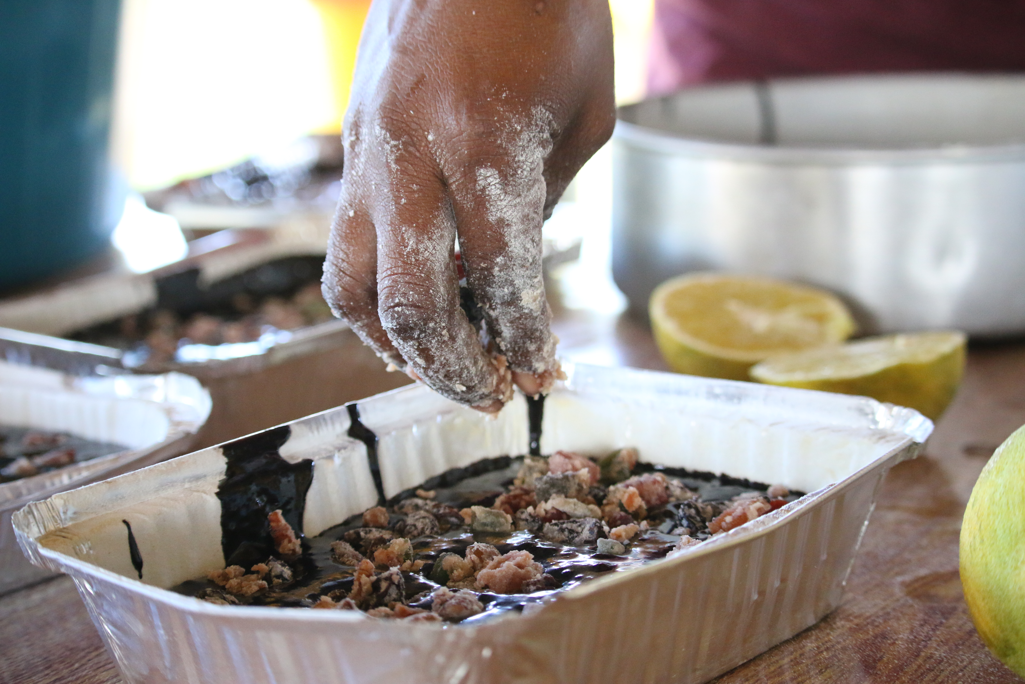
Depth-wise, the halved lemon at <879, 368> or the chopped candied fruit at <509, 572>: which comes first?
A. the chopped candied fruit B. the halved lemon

A. the chopped candied fruit

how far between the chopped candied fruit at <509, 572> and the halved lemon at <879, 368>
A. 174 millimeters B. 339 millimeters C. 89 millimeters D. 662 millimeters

A. 174 millimeters

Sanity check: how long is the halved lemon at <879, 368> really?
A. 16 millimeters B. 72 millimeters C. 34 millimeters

B. 72 millimeters

